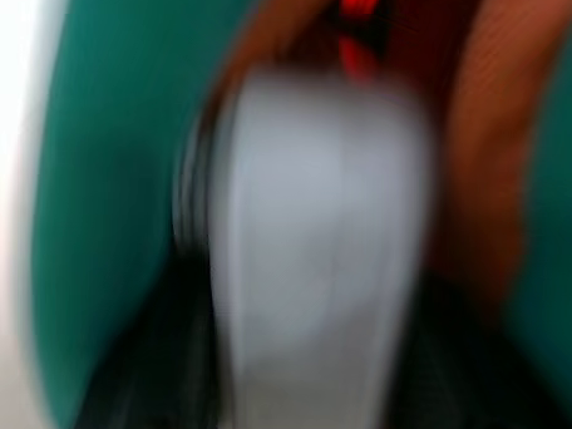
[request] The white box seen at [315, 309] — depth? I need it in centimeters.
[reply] 6.4 cm
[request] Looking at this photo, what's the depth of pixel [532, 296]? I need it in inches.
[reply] 2.6 in
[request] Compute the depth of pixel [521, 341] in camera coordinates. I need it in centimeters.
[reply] 6.7 cm
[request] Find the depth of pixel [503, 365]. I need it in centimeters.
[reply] 6.3 cm
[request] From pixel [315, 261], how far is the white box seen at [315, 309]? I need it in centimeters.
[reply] 0.7 cm
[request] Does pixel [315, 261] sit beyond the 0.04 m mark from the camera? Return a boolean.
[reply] true
